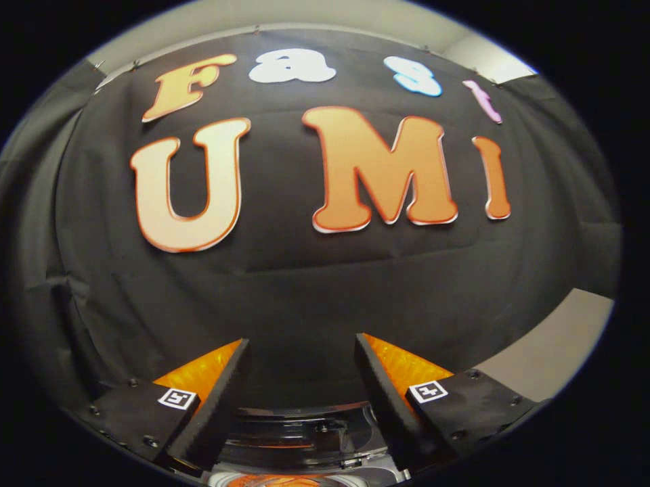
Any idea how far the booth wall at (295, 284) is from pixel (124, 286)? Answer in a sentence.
The 3D distance between the booth wall at (295, 284) and pixel (124, 286) comes to 19.3 inches.

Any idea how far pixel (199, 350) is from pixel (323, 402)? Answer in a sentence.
The 3D distance between pixel (199, 350) and pixel (323, 402) comes to 16.1 inches.

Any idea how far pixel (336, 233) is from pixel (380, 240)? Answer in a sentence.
The 3D distance between pixel (336, 233) and pixel (380, 240) comes to 4.0 inches.

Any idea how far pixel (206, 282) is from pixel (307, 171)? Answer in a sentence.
The 3D distance between pixel (206, 282) and pixel (307, 171) comes to 14.1 inches.

